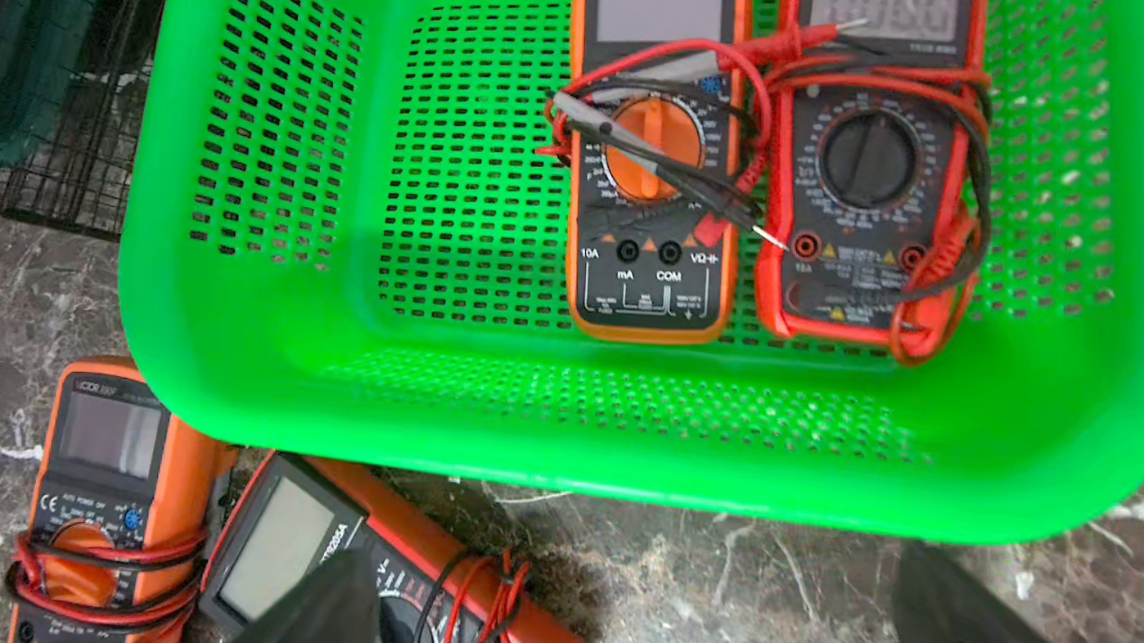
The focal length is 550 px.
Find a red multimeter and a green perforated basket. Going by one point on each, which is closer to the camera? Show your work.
Red multimeter: pixel (873, 133), depth ≈ 21.4 cm
Green perforated basket: pixel (659, 482), depth ≈ 17.5 cm
Compare the depths: 17.5 < 21.4
Answer: green perforated basket
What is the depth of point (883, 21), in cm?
22.4
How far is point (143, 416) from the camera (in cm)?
27.3
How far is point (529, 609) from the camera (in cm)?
24.9
